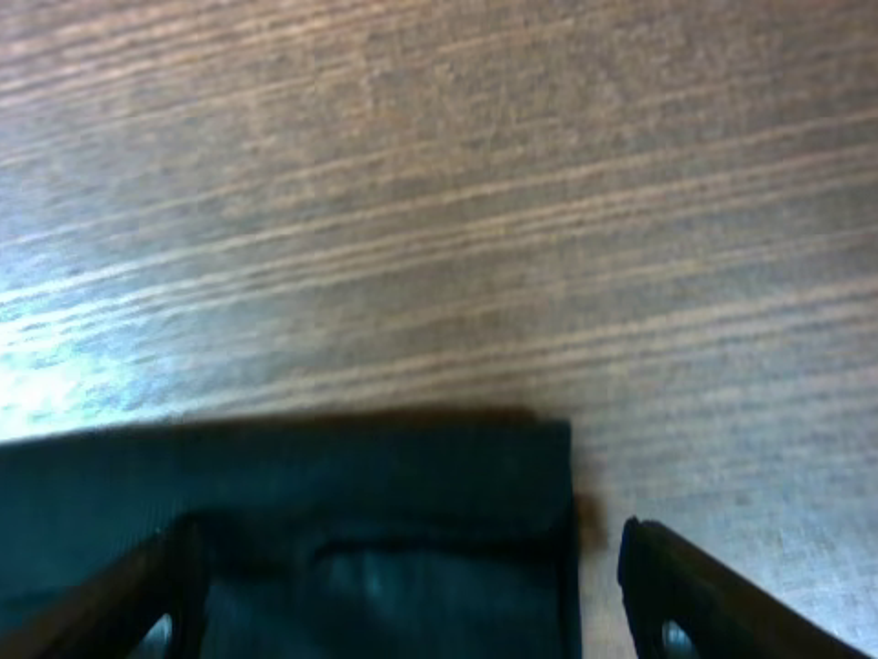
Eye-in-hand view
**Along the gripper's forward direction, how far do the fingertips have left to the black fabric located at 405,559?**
8 millimetres

